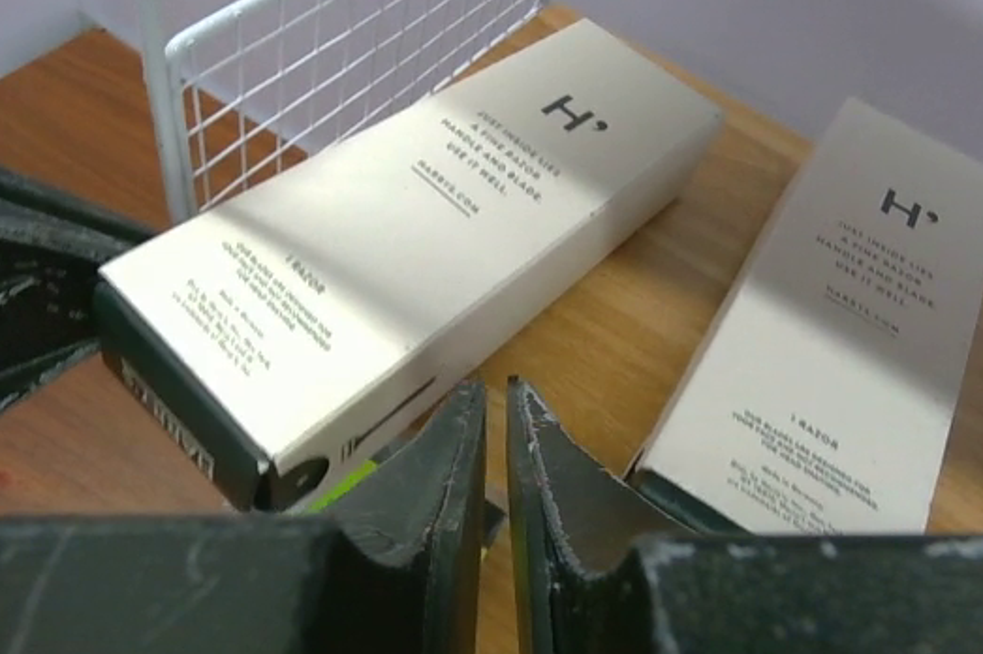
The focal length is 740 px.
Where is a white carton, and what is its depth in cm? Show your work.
Position in the image: (805, 425)
Edge pixels: (733, 287), (954, 409)
Size in pixels = sqrt((954 - 733)^2 + (409 - 287)^2) = 252 px
Physical size: about 5.7 cm
Distance = focal length * physical size / size in pixels = 740 * 5.7 / 252 = 16.7 cm
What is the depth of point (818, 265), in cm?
18.9
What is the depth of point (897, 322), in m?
0.182
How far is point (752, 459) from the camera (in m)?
0.150
